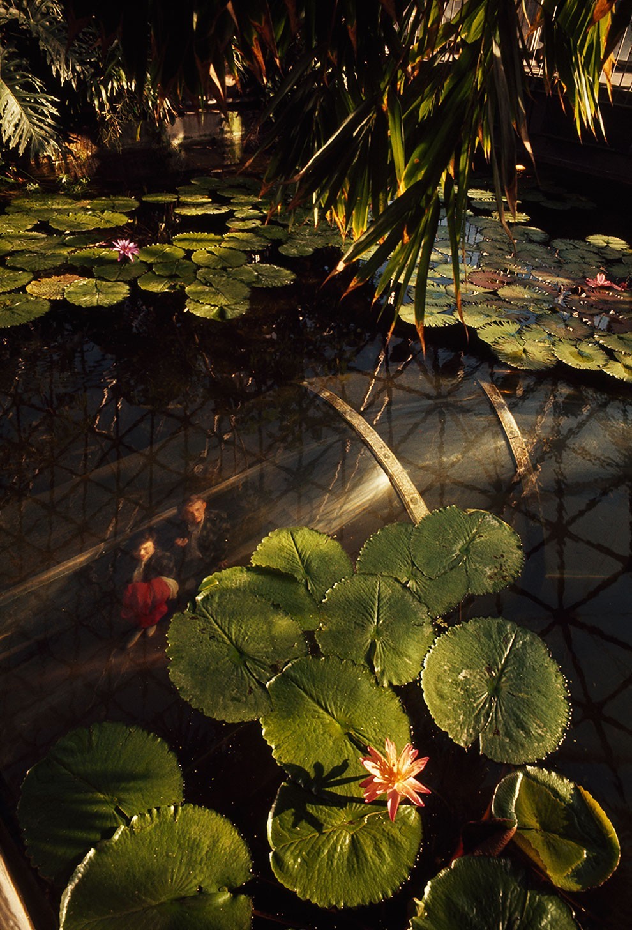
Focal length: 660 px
Input: For a two-finger grasp, how wide is the pink water lily bloom at pixel (393, 776) (m)?
Output: 0.13 meters.
Input: How far is the pink water lily bloom at pixel (393, 776) from where the picture was taken (m)?
Output: 1.19 meters.
Input: Give the depth of the lily pad at pixel (92, 791) relative to the camera. I need it in m.
Output: 1.21 meters.
